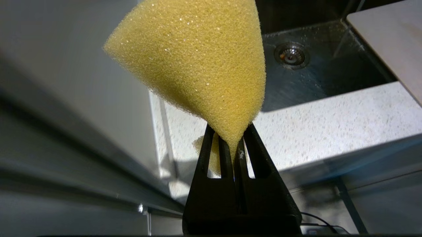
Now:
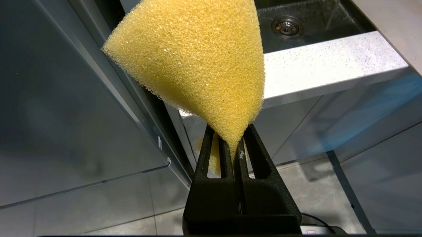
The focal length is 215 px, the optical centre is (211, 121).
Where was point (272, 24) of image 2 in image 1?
[275, 52]
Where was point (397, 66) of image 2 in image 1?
out of view
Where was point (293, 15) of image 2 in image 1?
[298, 41]
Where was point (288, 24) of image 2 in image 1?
[293, 51]
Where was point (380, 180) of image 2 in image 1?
[393, 217]
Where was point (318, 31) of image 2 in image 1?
[325, 60]
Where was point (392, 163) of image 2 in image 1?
[408, 203]
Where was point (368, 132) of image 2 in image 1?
[379, 165]
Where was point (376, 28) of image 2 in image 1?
[396, 76]
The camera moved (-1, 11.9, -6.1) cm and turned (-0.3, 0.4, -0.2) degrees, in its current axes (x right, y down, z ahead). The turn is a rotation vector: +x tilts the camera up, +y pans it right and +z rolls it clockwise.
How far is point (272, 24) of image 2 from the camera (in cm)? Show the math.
Match in image 1: (275, 52)
Lens distortion: small
Corrected for the turn = (275, 52) rotated by (0.3, -0.4, 0.2) degrees = (274, 51)
Disparity in y = 51 − 24 = 27 px
Pixels from centre = 51 − 121 = -70 px
Depth = (focal length × move down − pixels from centre × move ahead) ÷ disparity = (215 × 11.9 − (-70) × (-6.1)) ÷ 27 = (2558.5 − 427) ÷ 27 = 2131.5 ÷ 27 = 78.9 cm
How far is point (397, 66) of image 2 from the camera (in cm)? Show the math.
Match in image 1: out of view, so can't triangulate
Depth by eye ≈ 41.0 cm
